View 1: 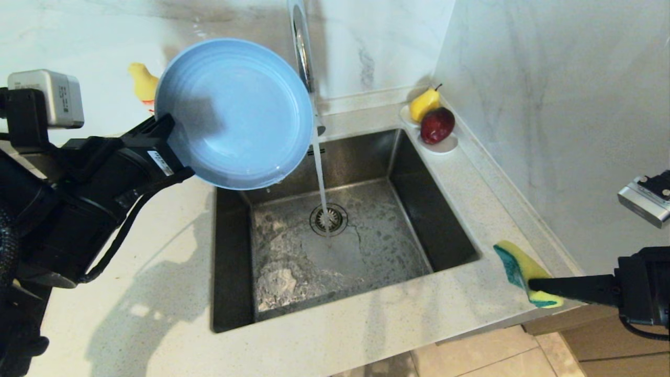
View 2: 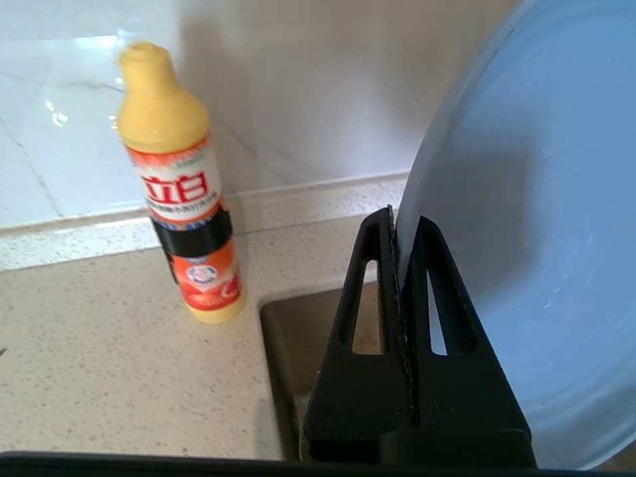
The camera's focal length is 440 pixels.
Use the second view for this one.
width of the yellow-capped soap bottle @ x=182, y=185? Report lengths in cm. 6
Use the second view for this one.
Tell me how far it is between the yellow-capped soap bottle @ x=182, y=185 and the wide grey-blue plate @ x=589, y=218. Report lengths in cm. 26
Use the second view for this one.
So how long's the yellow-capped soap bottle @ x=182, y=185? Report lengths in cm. 24
